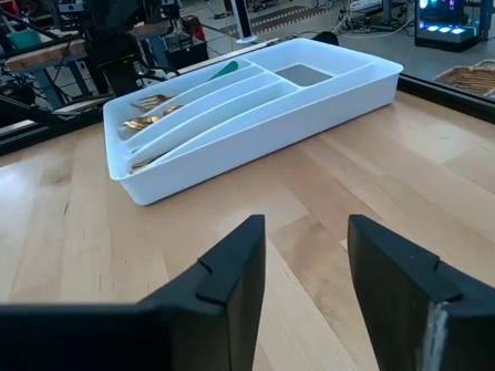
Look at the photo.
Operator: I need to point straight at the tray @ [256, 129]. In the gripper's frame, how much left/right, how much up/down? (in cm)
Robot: Left 3.4cm, down 4.8cm
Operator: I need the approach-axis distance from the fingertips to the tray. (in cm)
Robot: Approx. 31.6cm
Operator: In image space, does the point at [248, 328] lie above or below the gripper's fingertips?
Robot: Below
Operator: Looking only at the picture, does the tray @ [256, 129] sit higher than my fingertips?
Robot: Yes
